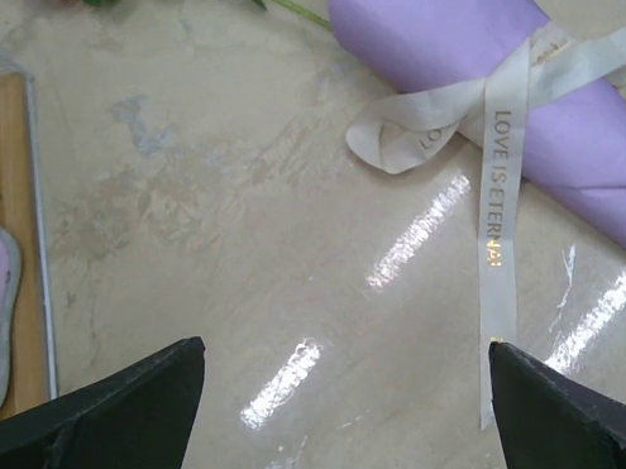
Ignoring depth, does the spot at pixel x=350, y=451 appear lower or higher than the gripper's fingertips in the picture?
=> The spot at pixel x=350, y=451 is lower in the picture.
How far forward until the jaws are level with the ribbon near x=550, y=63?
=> 21.2cm along the approach axis.
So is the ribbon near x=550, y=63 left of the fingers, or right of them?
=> Right for the ribbon near x=550, y=63.
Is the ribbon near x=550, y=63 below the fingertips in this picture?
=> No.
